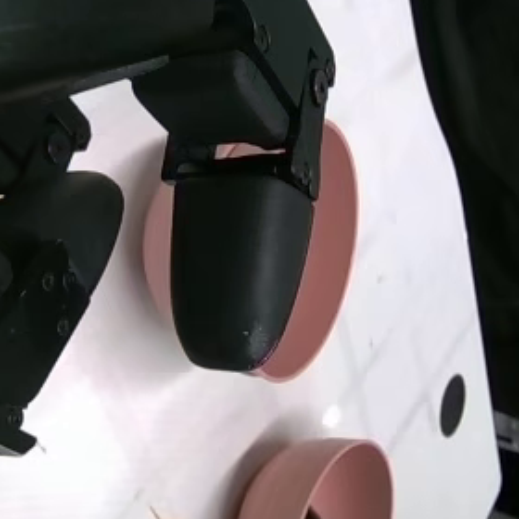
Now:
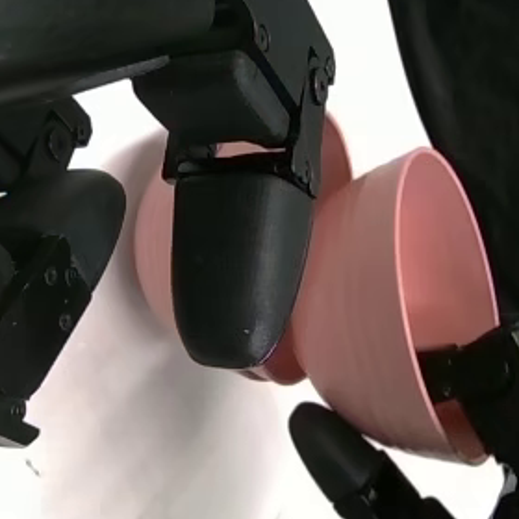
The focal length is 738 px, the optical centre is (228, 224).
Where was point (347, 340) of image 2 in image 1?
moved
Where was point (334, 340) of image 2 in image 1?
moved
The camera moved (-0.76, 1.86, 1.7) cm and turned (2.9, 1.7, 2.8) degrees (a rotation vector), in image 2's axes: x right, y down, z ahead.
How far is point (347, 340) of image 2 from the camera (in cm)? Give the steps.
Same point in image 1: it moved, so can't triangulate
Estimated depth: about 25.8 cm
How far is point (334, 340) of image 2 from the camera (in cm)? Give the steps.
Same point in image 1: it moved, so can't triangulate
Estimated depth: about 26.3 cm
